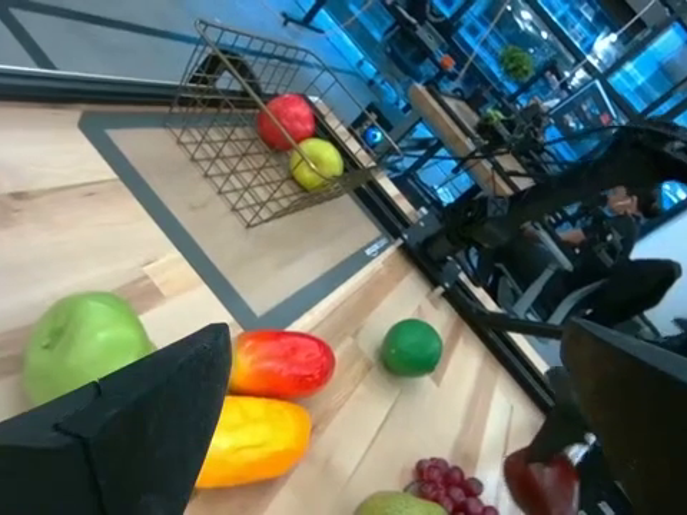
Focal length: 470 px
- Suppose the red fruit @ (284, 362) slid a tiny bit left within the picture. Would its on-screen distance from the lime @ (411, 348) grow?
- yes
- Pulled directly away from the camera, would the red fruit @ (284, 362) lead the way ahead of the lime?
- no
- Subtracting the camera distance of the lime from that of the red fruit @ (284, 362), is the result negative or positive?
- negative
- If the red fruit @ (284, 362) were moved to the other side of the lime, which way would it travel in the picture, right or left?
- right
